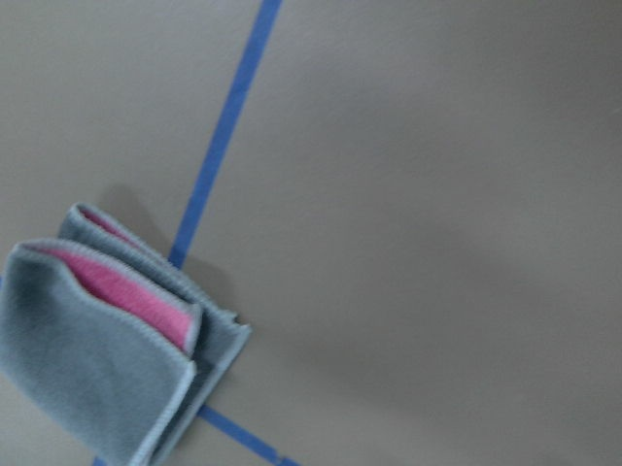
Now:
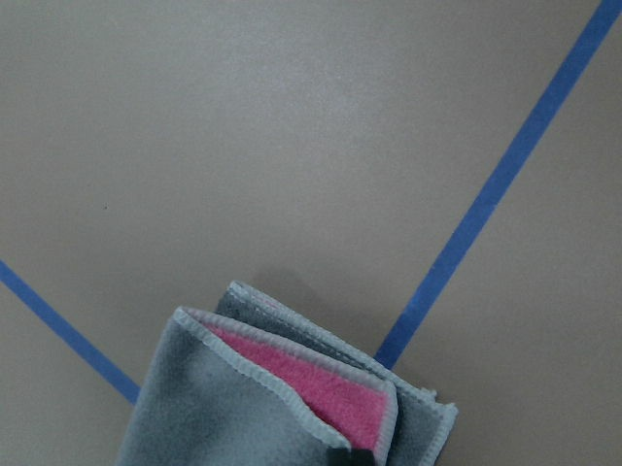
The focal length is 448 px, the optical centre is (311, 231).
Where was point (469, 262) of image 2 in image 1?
[238, 144]
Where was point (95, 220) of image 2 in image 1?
out of view
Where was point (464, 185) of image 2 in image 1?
[225, 74]
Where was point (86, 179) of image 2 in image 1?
out of view
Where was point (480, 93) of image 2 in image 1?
out of view
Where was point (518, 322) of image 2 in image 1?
[279, 191]
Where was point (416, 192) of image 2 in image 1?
[189, 86]
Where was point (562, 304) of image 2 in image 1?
[310, 170]
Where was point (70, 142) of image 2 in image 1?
out of view
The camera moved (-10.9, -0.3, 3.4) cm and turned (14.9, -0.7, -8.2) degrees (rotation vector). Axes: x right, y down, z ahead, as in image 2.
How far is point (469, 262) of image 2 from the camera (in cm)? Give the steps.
In image 1: (238, 144)
Lens distortion: small
With the camera's turn undone = (238, 144) rotated by (-14.9, 0.7, 8.2) degrees = (250, 252)
Parallax in x = 250 - 469 = -219 px
Pixels from centre = 250 - 311 = -61 px
Depth = (focal length × move right - pixels from centre × move ahead) / parallax = (448 × (-10.9) - (-61) × 3.4) / (-219) = (-4883.2 - (-207.4)) / (-219) = -4675.8 / (-219) = 21.4 cm
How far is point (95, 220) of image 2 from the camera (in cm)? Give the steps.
In image 1: out of view, so can't triangulate
Estimated depth ≈ 27.6 cm
